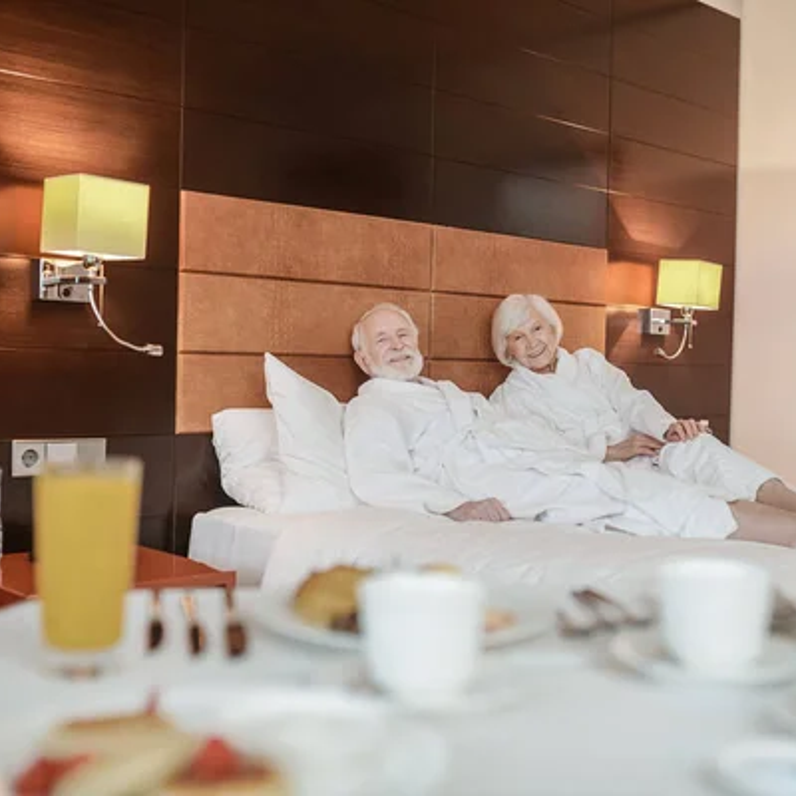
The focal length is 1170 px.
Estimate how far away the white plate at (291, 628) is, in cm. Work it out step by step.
Opposite edges: (244, 620), (554, 618)
Physical size ≈ 28.5 cm
Size in pixels = √((554 − 244)² + (620 − 618)²) = 310 px
Depth = focal length × physical size / size in pixels = 1170 × 28.5 / 310 = 107.6 cm
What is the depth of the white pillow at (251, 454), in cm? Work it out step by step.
Opposite edges: (246, 408), (259, 512)
Physical size ≈ 30.2 cm
Size in pixels = √((259 − 246)² + (512 − 408)²) = 105 px
Depth = focal length × physical size / size in pixels = 1170 × 30.2 / 105 = 336.5 cm
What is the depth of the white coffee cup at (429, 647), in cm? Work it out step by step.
Opposite edges: (421, 571), (421, 705)
Physical size ≈ 9.7 cm
Size in pixels = 705 − 571 = 134 px
Depth = focal length × physical size / size in pixels = 1170 × 9.7 / 134 = 84.7 cm
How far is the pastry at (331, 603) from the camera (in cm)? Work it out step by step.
Opposite edges: (293, 595), (359, 608)
Physical size ≈ 6.2 cm
Size in pixels = √((359 − 293)² + (608 − 595)²) = 67 px
Depth = focal length × physical size / size in pixels = 1170 × 6.2 / 67 = 108.3 cm
